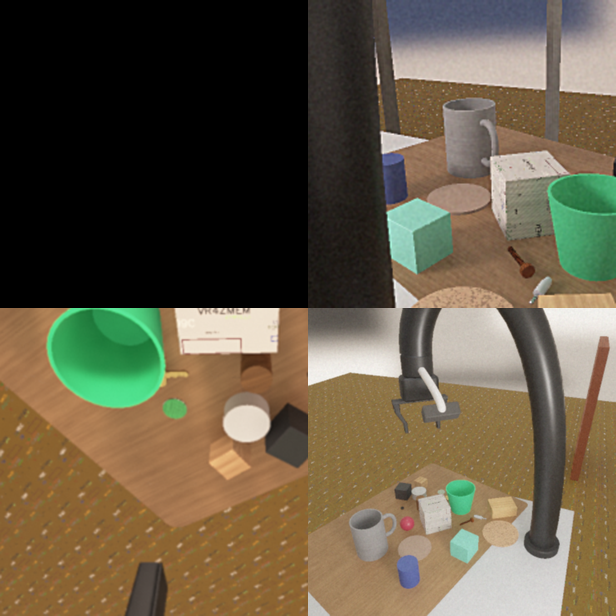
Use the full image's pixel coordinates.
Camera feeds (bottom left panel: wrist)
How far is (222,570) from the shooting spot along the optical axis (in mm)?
2286

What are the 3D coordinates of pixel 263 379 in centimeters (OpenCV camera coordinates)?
(9.5, -7.2, 39.2)

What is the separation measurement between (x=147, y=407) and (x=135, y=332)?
86 mm

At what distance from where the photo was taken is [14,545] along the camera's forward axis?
2.340m

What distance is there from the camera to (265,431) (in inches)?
17.84

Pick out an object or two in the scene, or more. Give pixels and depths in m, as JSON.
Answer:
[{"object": "cup", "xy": [110, 346], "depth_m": 0.428}, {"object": "coin", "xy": [174, 408], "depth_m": 0.477}, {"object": "cylinder", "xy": [256, 372], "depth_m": 0.388}, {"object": "block", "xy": [293, 436], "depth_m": 0.429}]

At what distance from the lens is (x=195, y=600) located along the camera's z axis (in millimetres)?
2514

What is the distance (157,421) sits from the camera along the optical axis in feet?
1.621

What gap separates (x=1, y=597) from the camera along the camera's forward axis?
8.899 feet

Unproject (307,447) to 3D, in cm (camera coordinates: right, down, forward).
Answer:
(15.0, -1.5, 43.6)

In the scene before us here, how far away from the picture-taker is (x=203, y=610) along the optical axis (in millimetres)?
2581

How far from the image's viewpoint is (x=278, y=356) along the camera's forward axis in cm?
41.9
